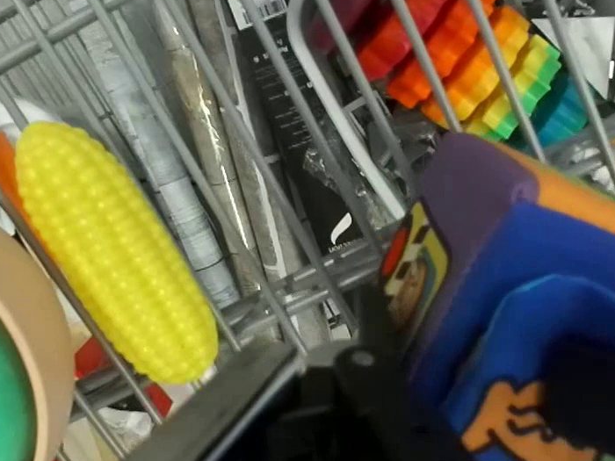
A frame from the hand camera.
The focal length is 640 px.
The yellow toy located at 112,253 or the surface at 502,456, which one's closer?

the surface at 502,456

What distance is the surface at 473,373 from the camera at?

around 13 centimeters

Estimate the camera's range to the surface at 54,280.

around 22 centimeters

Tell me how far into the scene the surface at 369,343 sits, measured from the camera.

around 13 centimeters

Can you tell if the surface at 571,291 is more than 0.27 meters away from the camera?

no

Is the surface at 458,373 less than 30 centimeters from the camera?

yes

